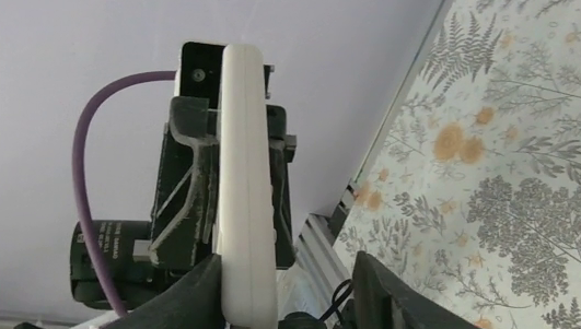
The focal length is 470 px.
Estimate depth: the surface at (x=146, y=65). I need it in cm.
Depth: 64 centimeters.
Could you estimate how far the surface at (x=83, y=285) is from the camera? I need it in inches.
Approximately 12 inches.
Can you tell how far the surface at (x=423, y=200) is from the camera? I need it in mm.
It's about 558 millimeters away.
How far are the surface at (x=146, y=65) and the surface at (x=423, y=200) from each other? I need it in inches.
Around 16 inches, point to point.
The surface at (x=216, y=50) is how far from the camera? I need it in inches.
Approximately 12 inches.
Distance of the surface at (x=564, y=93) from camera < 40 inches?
Yes
